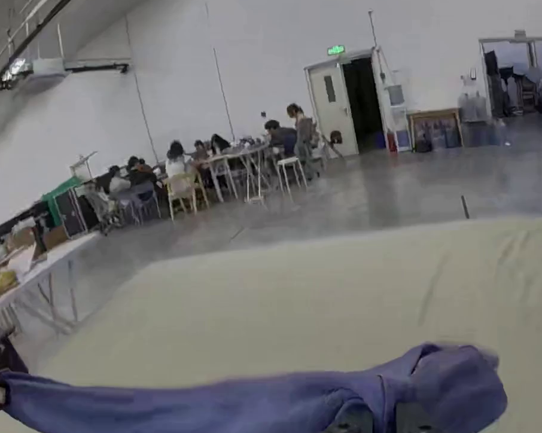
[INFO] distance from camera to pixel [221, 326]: 85 centimeters.
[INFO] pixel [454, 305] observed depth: 60 centimeters.
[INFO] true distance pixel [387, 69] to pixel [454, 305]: 678 centimeters.
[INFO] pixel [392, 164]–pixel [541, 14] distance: 466 centimeters.
